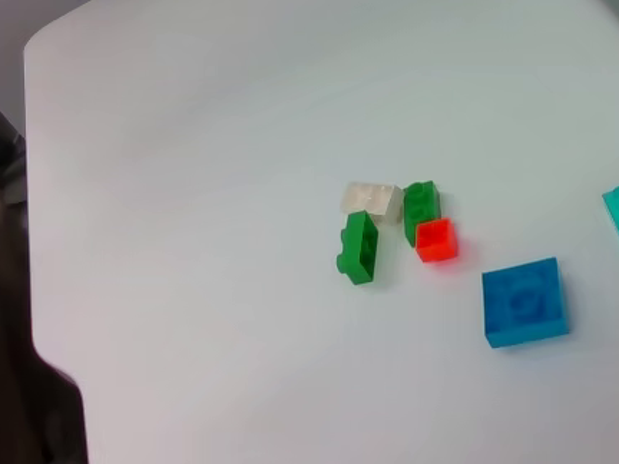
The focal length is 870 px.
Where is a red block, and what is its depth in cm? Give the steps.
Pixel: (436, 238)
Edge pixels: (431, 220), (439, 260)
Span in the image = √((439 − 431)² + (260 − 220)²) = 41 px
Real span ≈ 1.8 cm
Depth = focal length × real span ÷ span in the image = 870 × 1.8 ÷ 41 = 38.2 cm
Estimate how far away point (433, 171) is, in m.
0.442
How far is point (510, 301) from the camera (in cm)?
34.9
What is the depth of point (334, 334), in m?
0.386
